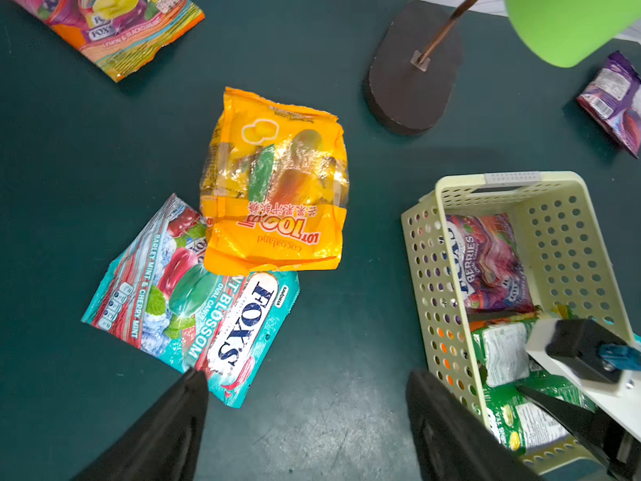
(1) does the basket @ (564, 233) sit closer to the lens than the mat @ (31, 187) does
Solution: no
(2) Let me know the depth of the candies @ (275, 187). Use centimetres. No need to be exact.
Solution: around 26 cm
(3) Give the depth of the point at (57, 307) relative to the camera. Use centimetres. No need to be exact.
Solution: around 24 cm
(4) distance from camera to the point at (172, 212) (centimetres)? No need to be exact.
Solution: around 26 cm
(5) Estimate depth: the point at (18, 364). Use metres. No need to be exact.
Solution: around 0.22 m
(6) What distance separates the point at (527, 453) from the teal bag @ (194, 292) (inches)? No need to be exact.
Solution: around 15 in
